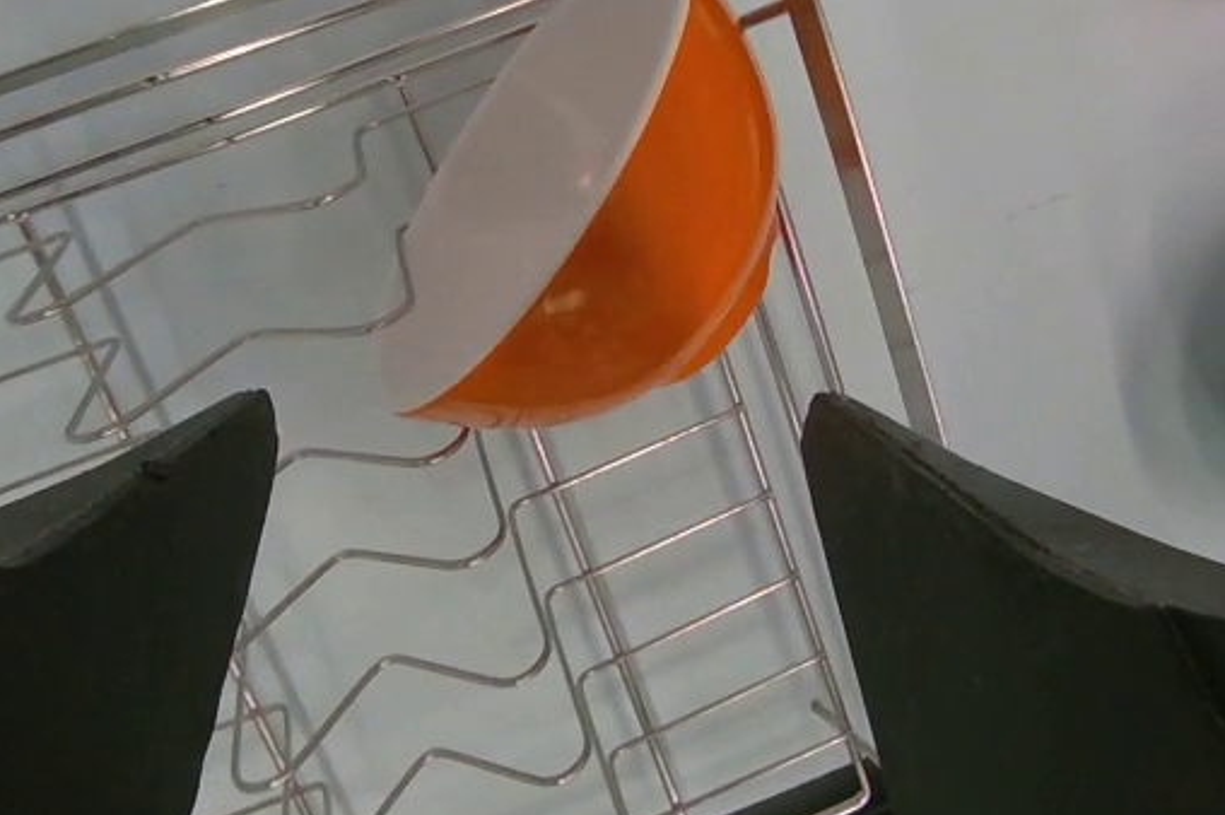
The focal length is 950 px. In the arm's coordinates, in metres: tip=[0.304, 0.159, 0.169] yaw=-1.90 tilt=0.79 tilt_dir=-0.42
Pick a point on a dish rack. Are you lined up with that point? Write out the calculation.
Dish rack: pixel (531, 654)
Going straight down, the gripper lands at: (524, 381)
Error right in the image: about 0.009 m
Error up in the image: about -0.114 m
Image right, in the arm's axes = (cos(yaw), sin(yaw)) = (cos(-1.90), sin(-1.90)) = (-0.323, -0.946)
Image up, in the arm's axes = (-sin(yaw), cos(yaw)) = (0.946, -0.323)
Move = error right * image right + error up * image up = 0.009 * (-0.323, -0.946) + (-0.114) * (0.946, -0.323) = (-0.111, 0.028) m
New position = tip + move = (0.304, 0.159) + (-0.111, 0.028) = (0.193, 0.187) m
Length of the move = sqrt((-0.111)^2 + 0.028^2) = 0.114 m
Lined up (within 0.02 m)? 0.114 >= 0.02, so no
